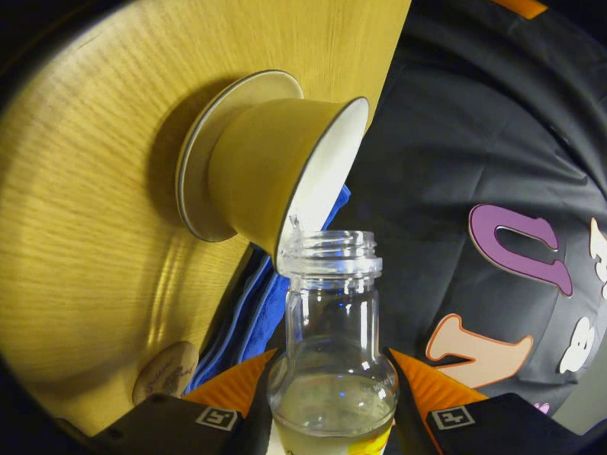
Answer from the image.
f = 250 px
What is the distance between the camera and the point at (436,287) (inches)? I'd estimate 18.0 in.
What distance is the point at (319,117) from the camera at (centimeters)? I'd estimate 8.0 cm.
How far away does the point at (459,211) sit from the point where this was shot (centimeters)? I'd say 46.0 cm.
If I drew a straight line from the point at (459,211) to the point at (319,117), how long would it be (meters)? Approximately 0.509 m.
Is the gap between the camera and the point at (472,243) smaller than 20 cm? no
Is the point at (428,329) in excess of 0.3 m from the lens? yes
